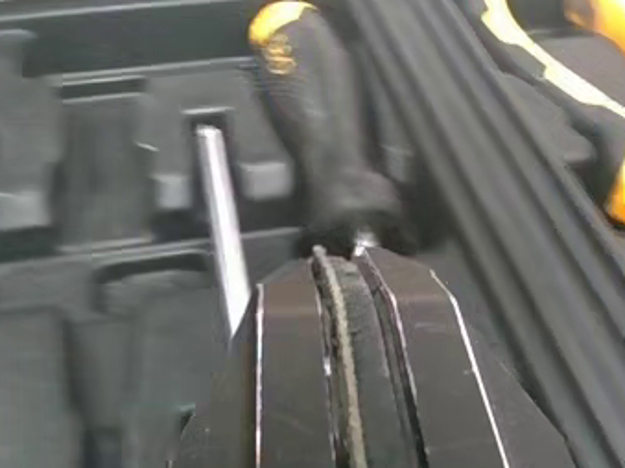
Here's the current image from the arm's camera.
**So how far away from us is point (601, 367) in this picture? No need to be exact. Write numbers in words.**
five inches

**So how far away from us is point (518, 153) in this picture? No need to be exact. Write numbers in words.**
six inches

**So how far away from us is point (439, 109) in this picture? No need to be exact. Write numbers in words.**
six inches

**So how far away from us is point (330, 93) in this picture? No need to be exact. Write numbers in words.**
seven inches

